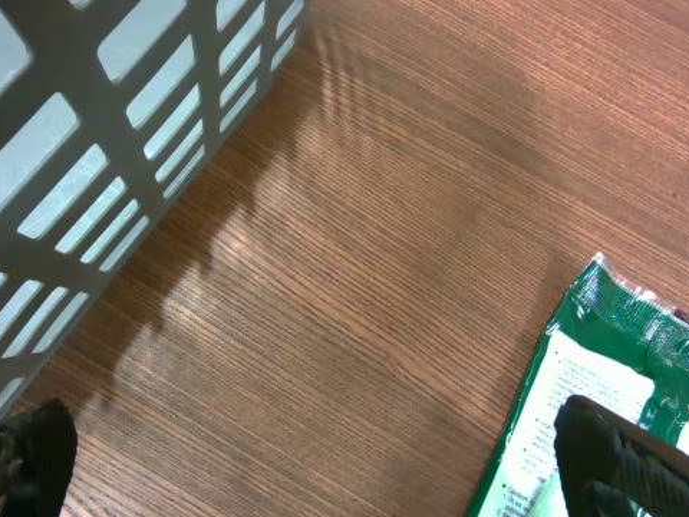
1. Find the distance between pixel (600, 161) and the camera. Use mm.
272
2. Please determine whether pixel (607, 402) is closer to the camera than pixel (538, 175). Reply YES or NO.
YES
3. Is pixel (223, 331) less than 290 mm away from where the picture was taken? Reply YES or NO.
YES
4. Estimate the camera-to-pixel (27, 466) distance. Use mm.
76
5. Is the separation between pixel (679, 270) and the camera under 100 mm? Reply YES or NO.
NO
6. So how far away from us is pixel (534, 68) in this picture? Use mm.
281
